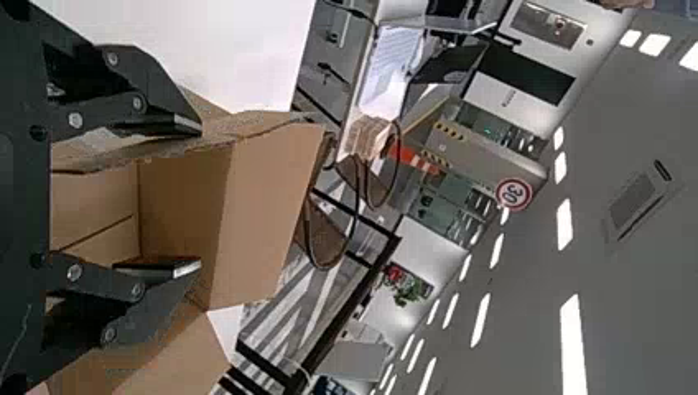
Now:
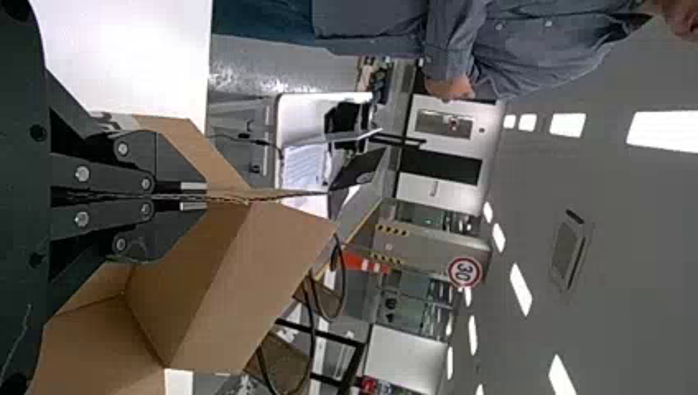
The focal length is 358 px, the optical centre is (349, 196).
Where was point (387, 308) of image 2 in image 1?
[421, 204]
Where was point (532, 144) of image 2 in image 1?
[647, 72]
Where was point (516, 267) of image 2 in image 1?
[567, 202]
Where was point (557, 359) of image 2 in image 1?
[575, 298]
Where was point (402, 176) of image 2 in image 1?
[478, 77]
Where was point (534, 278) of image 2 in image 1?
[583, 219]
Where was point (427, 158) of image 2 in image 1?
[514, 63]
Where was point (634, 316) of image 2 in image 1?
[680, 287]
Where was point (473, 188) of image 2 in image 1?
[551, 108]
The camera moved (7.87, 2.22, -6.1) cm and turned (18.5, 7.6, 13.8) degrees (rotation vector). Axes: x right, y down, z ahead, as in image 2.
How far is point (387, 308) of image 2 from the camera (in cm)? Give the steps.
Same point in image 1: (421, 204)
Lens distortion: small
With the camera's turn undone = (421, 204) rotated by (-18.5, -7.6, -13.8) degrees = (389, 310)
Shift in x = 389 - 387 = 2 px, too small to triangulate
Depth by eye ≈ 1014.5 cm
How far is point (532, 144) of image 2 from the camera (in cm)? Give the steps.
Same point in image 1: (647, 72)
Lens distortion: small
With the camera's turn undone = (647, 72) rotated by (-18.5, -7.6, -13.8) degrees = (538, 146)
Shift in x = 538 - 532 = 6 px, too small to triangulate
Depth by eye ≈ 609.7 cm
